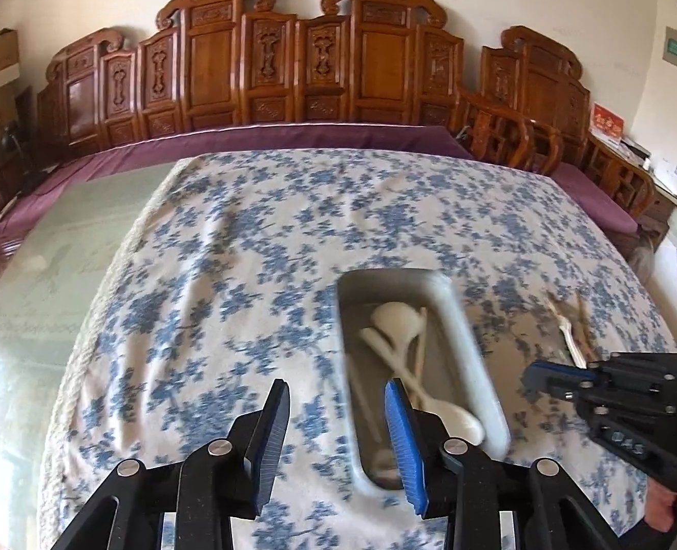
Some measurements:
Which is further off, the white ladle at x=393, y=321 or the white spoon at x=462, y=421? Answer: The white ladle, by depth.
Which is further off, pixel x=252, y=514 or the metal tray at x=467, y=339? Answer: The metal tray at x=467, y=339, by depth.
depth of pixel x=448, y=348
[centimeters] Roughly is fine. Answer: It's roughly 32 cm from the lens.
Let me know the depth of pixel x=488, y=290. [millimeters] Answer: 385 mm, roughly.
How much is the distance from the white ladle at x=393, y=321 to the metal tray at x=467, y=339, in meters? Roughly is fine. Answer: My estimate is 0.08 m.
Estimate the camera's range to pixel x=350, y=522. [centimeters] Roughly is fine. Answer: It's 19 cm away.
